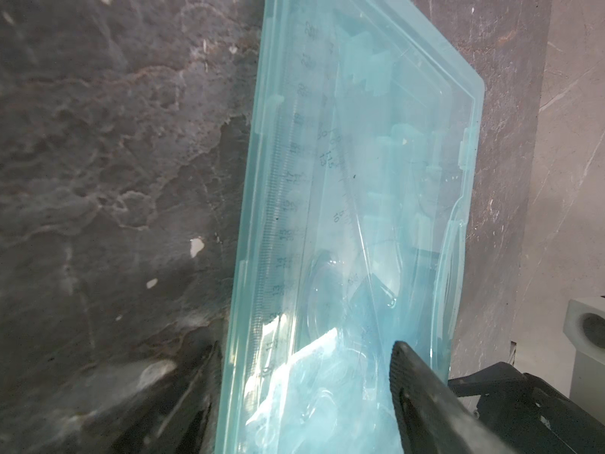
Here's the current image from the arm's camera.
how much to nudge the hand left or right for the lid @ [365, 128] right: 3.1 cm
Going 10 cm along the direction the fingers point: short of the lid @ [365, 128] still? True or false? false
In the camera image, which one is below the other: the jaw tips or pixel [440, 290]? the jaw tips
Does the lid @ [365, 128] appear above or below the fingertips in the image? above
